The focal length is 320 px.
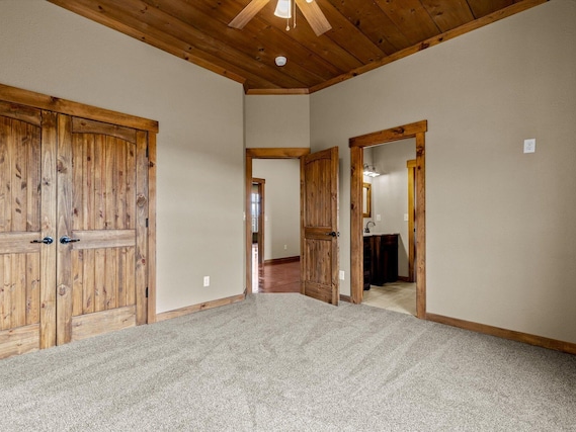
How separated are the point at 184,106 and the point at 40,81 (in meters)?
1.33

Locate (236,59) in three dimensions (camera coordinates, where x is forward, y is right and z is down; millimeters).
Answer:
(3735, -606, -1826)

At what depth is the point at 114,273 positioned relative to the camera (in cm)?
298

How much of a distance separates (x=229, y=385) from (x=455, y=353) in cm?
176

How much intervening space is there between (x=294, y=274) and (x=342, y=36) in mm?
4075

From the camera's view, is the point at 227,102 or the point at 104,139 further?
the point at 227,102

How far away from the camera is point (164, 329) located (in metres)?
3.03

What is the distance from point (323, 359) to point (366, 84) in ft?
10.4

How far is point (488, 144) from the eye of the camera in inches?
120

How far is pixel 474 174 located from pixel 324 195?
64.7 inches

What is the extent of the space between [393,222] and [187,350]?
4218 millimetres

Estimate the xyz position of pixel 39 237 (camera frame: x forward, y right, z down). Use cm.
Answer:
(254, -202, 17)

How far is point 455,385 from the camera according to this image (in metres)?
2.07

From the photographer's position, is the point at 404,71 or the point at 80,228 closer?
the point at 80,228

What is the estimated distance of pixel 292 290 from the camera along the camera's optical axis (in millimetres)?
4741

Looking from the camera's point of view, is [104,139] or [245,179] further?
[245,179]

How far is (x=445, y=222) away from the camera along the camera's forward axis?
330 cm

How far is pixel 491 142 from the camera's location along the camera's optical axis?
3035 millimetres

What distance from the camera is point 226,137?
3.98m

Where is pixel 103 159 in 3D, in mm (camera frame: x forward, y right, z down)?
(2901, -1699, -522)

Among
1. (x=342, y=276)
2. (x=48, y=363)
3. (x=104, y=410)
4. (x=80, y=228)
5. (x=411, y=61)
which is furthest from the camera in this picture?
(x=342, y=276)

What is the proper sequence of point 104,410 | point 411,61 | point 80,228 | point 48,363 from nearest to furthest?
1. point 104,410
2. point 48,363
3. point 80,228
4. point 411,61

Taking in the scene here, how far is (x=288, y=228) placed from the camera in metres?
7.81
